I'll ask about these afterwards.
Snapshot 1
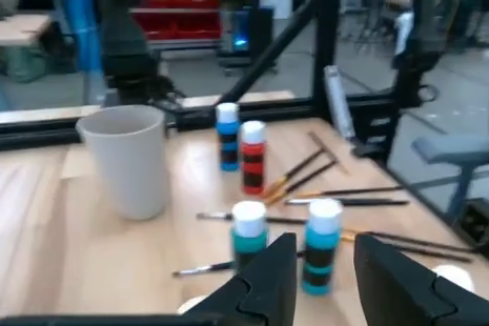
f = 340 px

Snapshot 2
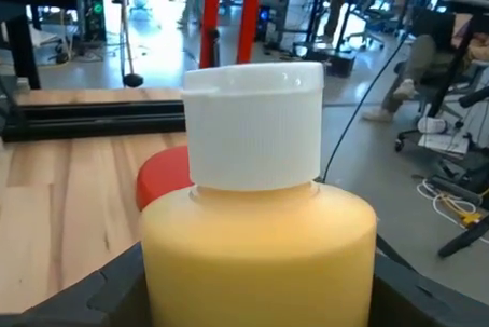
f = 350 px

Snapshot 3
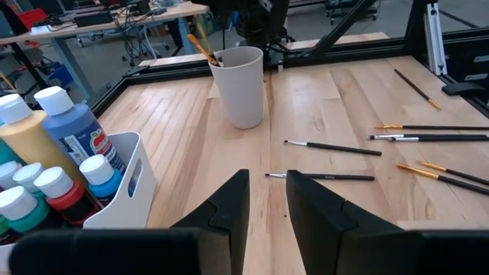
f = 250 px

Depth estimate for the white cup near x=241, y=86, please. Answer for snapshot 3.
roughly 36.8 centimetres
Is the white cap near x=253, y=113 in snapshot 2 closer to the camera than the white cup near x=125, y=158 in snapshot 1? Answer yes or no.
yes
